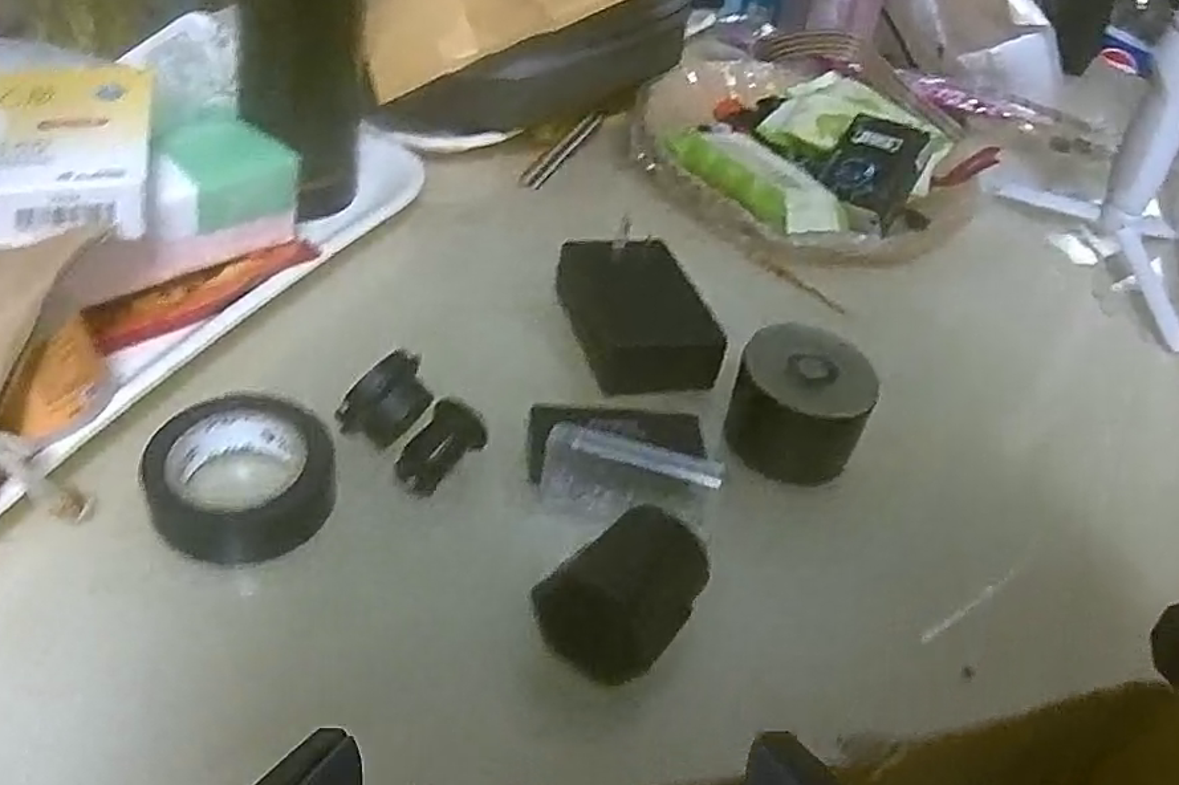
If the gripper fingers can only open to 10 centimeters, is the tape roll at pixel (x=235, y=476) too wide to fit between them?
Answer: no
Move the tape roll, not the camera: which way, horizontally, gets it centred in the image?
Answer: right
